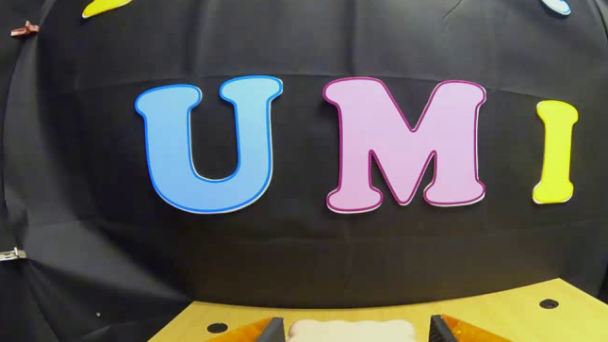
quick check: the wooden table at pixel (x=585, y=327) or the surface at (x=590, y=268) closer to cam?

the wooden table at pixel (x=585, y=327)

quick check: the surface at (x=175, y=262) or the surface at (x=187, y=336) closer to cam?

the surface at (x=187, y=336)

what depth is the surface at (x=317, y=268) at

64.5 centimetres

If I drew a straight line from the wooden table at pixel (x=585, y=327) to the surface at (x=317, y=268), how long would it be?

65.2 centimetres

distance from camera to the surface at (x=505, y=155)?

55.0 centimetres

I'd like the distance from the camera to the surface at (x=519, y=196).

55.6 centimetres

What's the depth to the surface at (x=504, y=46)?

52.2 centimetres

